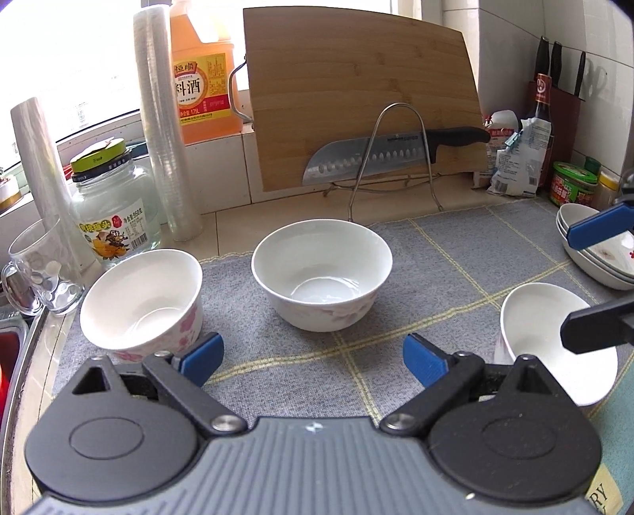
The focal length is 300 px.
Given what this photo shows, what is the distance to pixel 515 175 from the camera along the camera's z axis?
41.4cm

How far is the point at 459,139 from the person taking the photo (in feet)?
1.163

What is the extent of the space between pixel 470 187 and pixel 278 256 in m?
0.400

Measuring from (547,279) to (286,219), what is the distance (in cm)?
34.0

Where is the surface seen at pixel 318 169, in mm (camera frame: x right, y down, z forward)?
(5, -110, 331)

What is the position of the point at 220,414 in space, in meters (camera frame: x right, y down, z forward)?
(-0.023, 0.036, 0.062)

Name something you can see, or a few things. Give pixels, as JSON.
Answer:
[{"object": "glass jar", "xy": [115, 214]}]

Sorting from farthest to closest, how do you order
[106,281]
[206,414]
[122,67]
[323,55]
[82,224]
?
1. [122,67]
2. [323,55]
3. [82,224]
4. [106,281]
5. [206,414]

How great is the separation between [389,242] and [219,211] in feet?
0.821

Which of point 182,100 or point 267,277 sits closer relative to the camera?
point 267,277

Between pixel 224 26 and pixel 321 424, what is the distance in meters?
0.463

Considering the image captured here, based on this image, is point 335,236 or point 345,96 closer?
point 335,236

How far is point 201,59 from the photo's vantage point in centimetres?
29.5

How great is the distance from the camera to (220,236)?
363mm

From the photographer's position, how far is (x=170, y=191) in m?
0.321

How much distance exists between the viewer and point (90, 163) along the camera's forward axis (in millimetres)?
232

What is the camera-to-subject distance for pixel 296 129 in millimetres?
317

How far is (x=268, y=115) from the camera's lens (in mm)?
306
